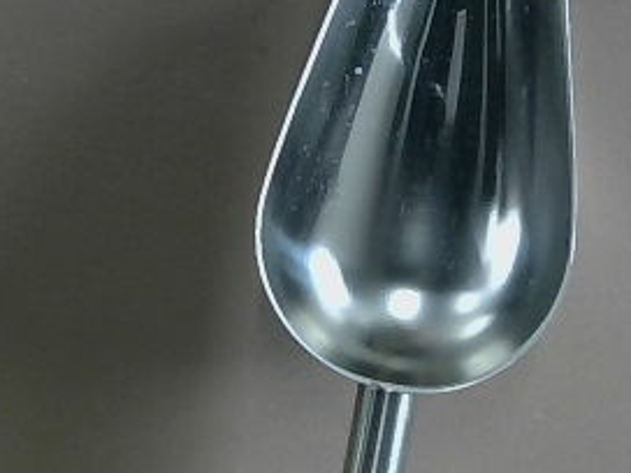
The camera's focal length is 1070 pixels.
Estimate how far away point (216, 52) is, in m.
0.369
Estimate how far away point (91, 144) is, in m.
0.371
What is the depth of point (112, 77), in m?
0.370
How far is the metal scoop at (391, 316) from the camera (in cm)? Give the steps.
True size ≈ 8.2 cm
Edges: (260, 273), (515, 358)
Size in the image = √((515 - 260)² + (358 - 273)²) = 269 px
Depth = focal length · true size / size in the image = 1070 · 8.2 / 269 = 32.6 cm
